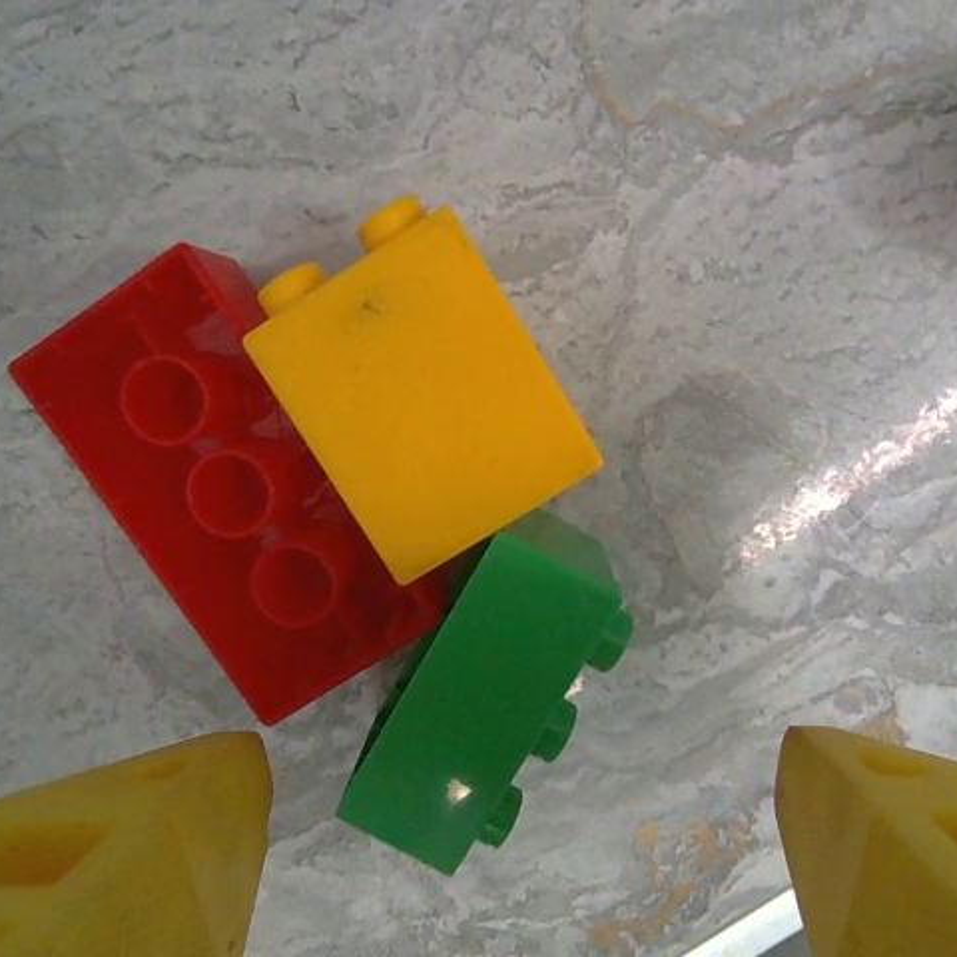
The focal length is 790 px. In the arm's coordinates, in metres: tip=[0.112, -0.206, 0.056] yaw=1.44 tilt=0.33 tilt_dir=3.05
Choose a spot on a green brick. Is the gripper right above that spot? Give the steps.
Green brick: at (489, 728)
Where the gripper would land: (520, 724)
Offset right in the image ~ -0.005 m
Offset up in the image ~ -0.002 m
Image right, in the arm's axes = (cos(yaw), sin(yaw)) = (cos(1.44), sin(1.44)) = (0.130, 0.991)
Image up, in the arm's axes = (-sin(yaw), cos(yaw)) = (-0.991, 0.130)
Move = offset right * image right + offset up * image up = -0.005 * (0.130, 0.991) + (-0.002) * (-0.991, 0.130) = (0.001, -0.005) m
Target = tip + move = (0.112, -0.206) + (0.001, -0.005) = (0.113, -0.211) m
Distance to move = sqrt(0.001**2 + (-0.005)**2) = 0.005 m
Lined up (within 0.02 m)? 0.005 < 0.02, so yes
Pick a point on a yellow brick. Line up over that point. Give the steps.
Yellow brick: at (421, 389)
Where the gripper would land: (520, 724)
Offset right in the image ~ -0.013 m
Offset up in the image ~ 0.045 m
Image right, in the arm's axes = (cos(yaw), sin(yaw)) = (cos(1.44), sin(1.44)) = (0.130, 0.991)
Image up, in the arm's axes = (-sin(yaw), cos(yaw)) = (-0.991, 0.130)
Move = offset right * image right + offset up * image up = -0.013 * (0.130, 0.991) + 0.045 * (-0.991, 0.130) = (-0.046, -0.007) m
Target = tip + move = (0.112, -0.206) + (-0.046, -0.007) = (0.066, -0.213) m
Distance to move = sqrt((-0.046)**2 + (-0.007)**2) = 0.047 m
Lined up to begin with (within 0.02 m)? 0.047 >= 0.02, so no
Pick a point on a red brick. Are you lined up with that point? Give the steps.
Red brick: at (190, 501)
Where the gripper would land: (520, 724)
Offset right in the image ~ -0.048 m
Offset up in the image ~ 0.029 m
Image right, in the arm's axes = (cos(yaw), sin(yaw)) = (cos(1.44), sin(1.44)) = (0.130, 0.991)
Image up, in the arm's axes = (-sin(yaw), cos(yaw)) = (-0.991, 0.130)
Move = offset right * image right + offset up * image up = -0.048 * (0.130, 0.991) + 0.029 * (-0.991, 0.130) = (-0.035, -0.044) m
Target = tip + move = (0.112, -0.206) + (-0.035, -0.044) = (0.077, -0.250) m
Distance to move = sqrt((-0.035)**2 + (-0.044)**2) = 0.056 m
Lined up (within 0.02 m)? 0.056 >= 0.02, so no
